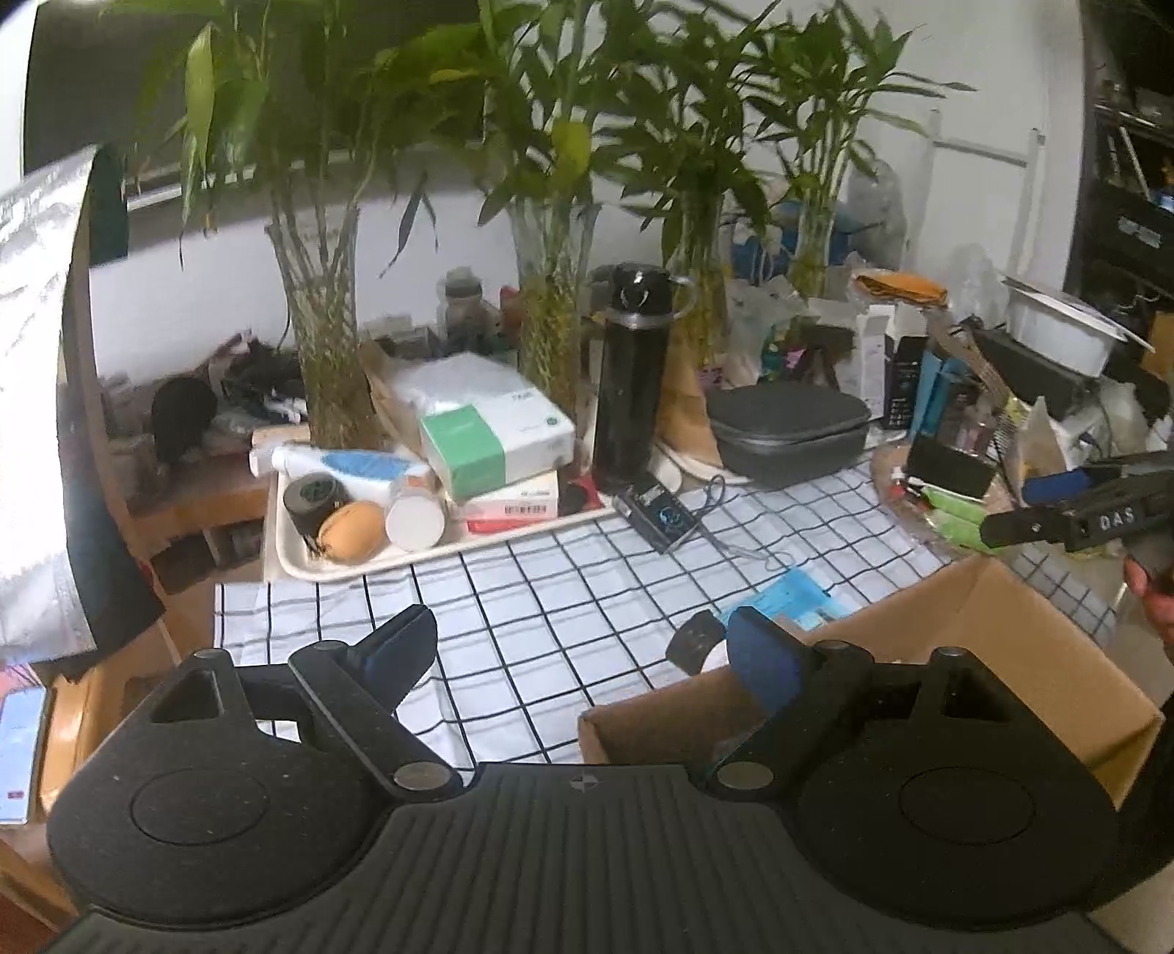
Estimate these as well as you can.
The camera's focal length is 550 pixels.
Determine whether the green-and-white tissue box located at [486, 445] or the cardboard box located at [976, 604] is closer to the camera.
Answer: the cardboard box
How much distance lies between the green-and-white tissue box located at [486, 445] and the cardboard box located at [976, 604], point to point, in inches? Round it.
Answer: 16 in
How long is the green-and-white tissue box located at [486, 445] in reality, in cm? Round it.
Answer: 14 cm
